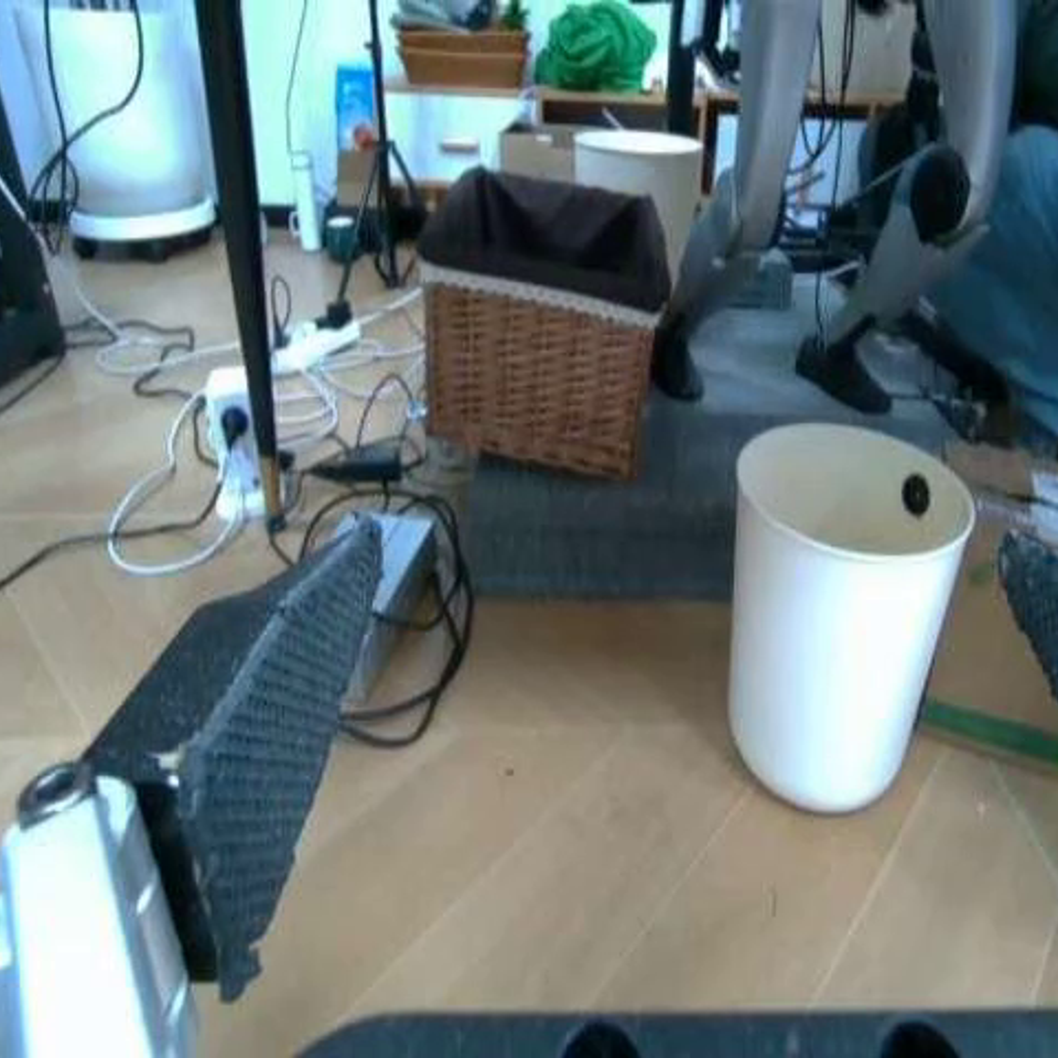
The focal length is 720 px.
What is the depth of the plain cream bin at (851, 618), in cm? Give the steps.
True size ~ 19.5 cm
Endpoints: (733, 614), (942, 622)
Apparent size = sqrt((942 - 733)**2 + (622 - 614)**2) = 209 px
Depth = focal length * true size / apparent size = 720 * 19.5 / 209 = 67.2 cm
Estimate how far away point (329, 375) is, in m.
1.570
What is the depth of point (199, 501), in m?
1.159
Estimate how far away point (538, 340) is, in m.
0.937
